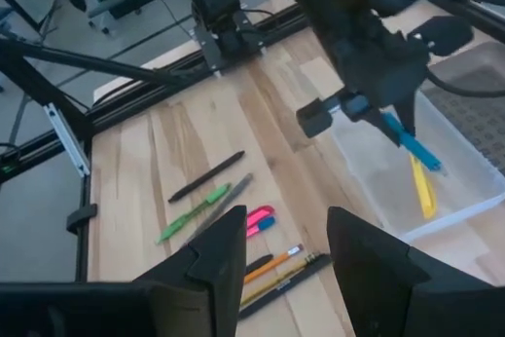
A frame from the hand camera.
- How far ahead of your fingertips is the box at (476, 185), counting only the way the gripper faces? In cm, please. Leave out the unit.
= 24
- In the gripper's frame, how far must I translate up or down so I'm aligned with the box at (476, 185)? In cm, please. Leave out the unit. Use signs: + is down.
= 10
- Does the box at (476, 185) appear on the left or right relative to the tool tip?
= right
